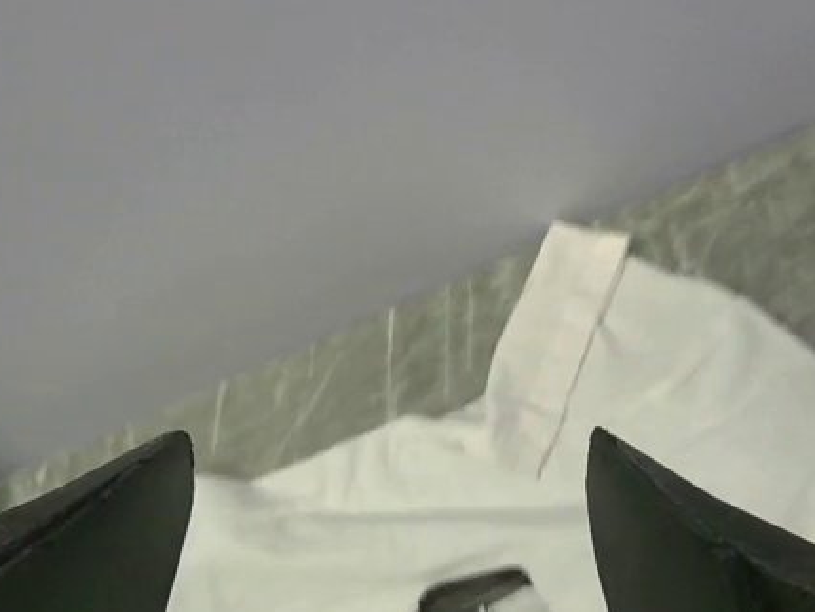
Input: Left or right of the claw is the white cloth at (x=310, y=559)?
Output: Left.
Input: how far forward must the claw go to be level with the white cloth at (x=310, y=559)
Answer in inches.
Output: 5.6 inches.
